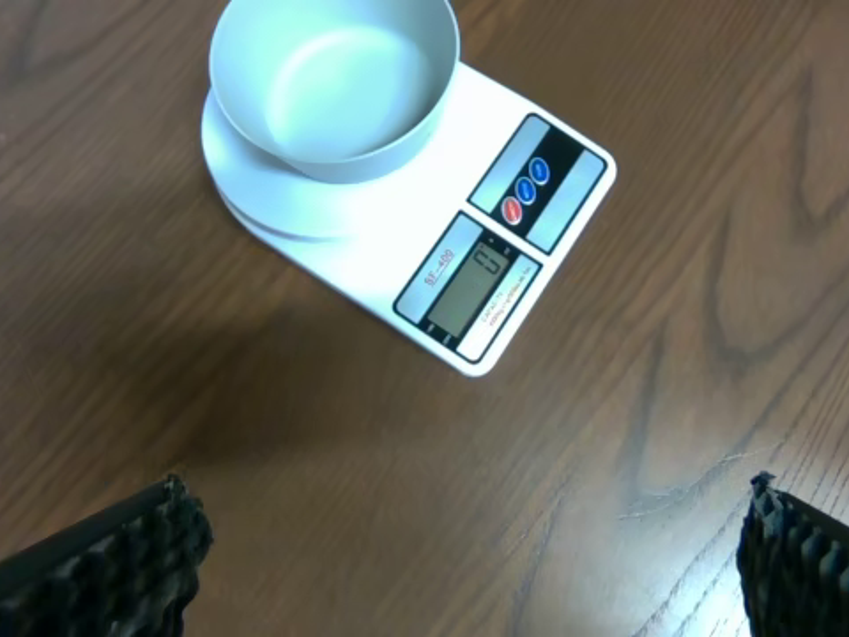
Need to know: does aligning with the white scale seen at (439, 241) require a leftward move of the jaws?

Yep.

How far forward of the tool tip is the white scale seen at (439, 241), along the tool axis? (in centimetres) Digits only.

22.9

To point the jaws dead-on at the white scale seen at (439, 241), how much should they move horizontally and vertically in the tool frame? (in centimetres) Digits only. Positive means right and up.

-2.0, -2.8

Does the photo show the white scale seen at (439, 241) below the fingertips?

Nope.

